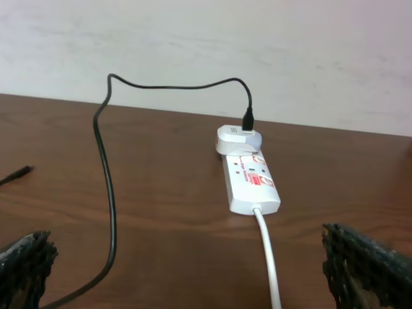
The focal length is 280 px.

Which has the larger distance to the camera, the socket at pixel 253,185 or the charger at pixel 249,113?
The charger.
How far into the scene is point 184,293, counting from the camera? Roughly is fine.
26 cm.
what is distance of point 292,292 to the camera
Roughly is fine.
28 cm.
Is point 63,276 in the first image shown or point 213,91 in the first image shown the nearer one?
Point 63,276 in the first image shown.
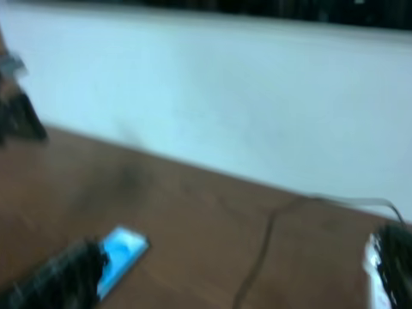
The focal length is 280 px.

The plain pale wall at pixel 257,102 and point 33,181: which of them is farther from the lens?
Point 33,181.
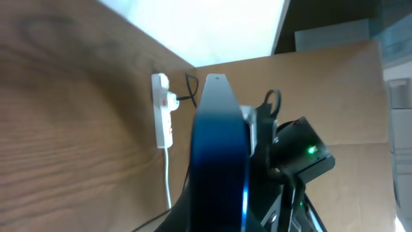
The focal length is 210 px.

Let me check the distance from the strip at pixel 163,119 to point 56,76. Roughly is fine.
30 cm.
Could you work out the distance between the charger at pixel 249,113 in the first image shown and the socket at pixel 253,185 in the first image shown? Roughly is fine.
12 cm.
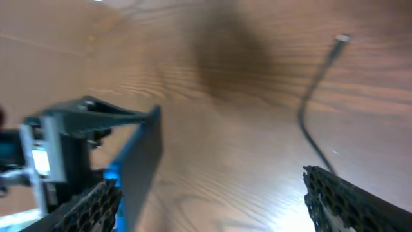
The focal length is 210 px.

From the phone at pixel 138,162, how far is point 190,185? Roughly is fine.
24 cm.
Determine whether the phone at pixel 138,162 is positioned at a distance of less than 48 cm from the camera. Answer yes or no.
Yes.
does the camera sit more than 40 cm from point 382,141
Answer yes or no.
No.
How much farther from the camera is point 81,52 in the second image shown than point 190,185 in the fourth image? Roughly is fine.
38 cm.
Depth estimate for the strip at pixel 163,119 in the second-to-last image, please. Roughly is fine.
57 cm.
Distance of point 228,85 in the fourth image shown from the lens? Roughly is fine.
37 cm.
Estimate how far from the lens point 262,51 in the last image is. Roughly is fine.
33 cm.
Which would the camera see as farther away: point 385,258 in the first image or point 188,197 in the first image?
Point 188,197 in the first image.
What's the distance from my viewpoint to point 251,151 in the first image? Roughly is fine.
43 cm.
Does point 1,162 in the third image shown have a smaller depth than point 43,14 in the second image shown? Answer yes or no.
Yes.
